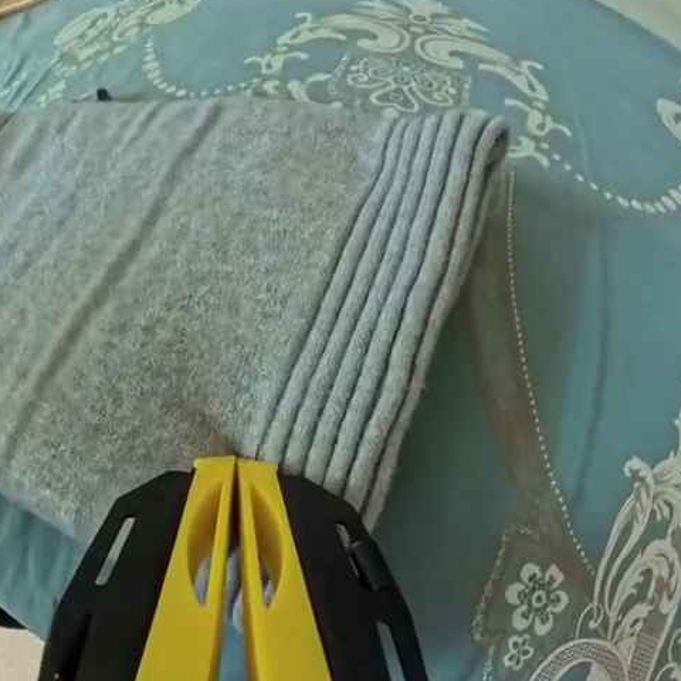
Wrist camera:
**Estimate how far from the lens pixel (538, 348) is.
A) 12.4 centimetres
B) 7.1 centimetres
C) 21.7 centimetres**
C) 21.7 centimetres

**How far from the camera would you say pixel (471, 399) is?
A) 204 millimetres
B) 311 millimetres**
A) 204 millimetres

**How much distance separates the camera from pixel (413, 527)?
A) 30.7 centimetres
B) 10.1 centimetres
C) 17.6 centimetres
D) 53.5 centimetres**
C) 17.6 centimetres

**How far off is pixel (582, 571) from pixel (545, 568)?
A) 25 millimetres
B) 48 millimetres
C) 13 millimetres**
A) 25 millimetres

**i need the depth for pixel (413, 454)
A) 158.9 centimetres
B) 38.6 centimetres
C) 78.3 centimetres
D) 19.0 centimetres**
D) 19.0 centimetres

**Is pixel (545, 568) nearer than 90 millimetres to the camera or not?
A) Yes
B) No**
B) No

